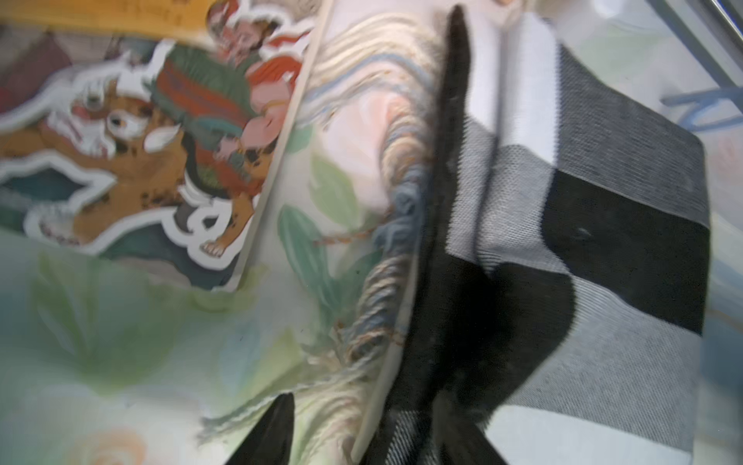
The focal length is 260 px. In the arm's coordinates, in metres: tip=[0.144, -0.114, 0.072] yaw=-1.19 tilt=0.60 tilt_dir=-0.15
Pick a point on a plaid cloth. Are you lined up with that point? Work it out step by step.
Plaid cloth: pixel (602, 369)
Going straight down, the gripper lands at: (330, 346)
Error right in the picture ~ 0.147 m
Error up in the picture ~ -0.012 m
Picture right, in the arm's axes = (cos(yaw), sin(yaw)) = (cos(-1.19), sin(-1.19)) = (0.372, -0.928)
Picture up, in the arm's axes = (-sin(yaw), cos(yaw)) = (0.928, 0.372)
Move = error right * picture right + error up * picture up = 0.147 * (0.372, -0.928) + (-0.012) * (0.928, 0.372) = (0.044, -0.141) m
Goal = tip + move = (0.144, -0.114) + (0.044, -0.141) = (0.188, -0.255) m
Distance to move = sqrt(0.044**2 + (-0.141)**2) = 0.148 m
Lined up (within 0.02 m)? 0.148 >= 0.02, so no
